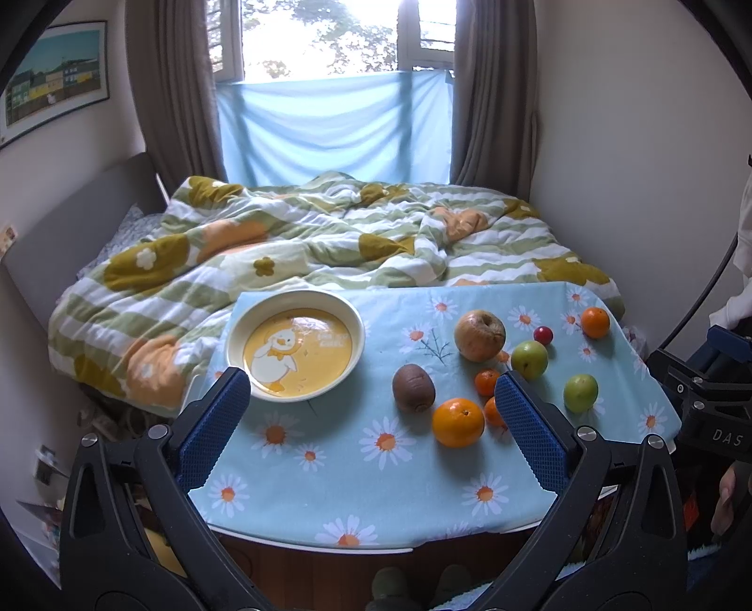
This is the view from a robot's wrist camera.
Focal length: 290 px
How about the kiwi @ x=413, y=389, does it exceed 100 mm across? Answer yes or no.
no

What's farther from the viewpoint: the kiwi @ x=413, y=389 or the bowl @ x=332, y=304?
Comparing the kiwi @ x=413, y=389 with the bowl @ x=332, y=304, the object at greater depth is the bowl.

